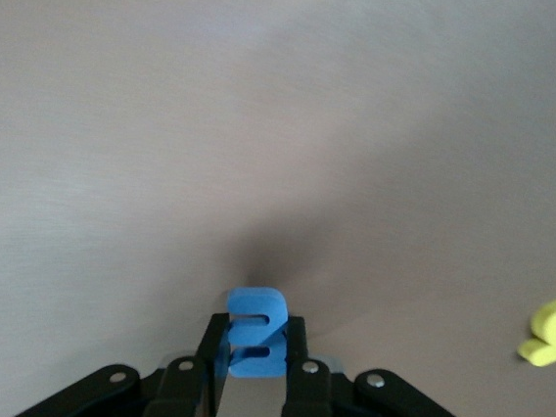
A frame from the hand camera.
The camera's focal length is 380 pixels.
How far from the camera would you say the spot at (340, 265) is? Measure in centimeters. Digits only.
16.3
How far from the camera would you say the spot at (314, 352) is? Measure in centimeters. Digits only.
17.1
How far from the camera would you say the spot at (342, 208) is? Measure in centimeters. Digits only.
15.8
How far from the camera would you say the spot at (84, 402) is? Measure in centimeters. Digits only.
10.0
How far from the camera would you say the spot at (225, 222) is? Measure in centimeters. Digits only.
15.7
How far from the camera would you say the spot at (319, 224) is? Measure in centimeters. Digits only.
15.9
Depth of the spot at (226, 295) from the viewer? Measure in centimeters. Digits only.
16.4
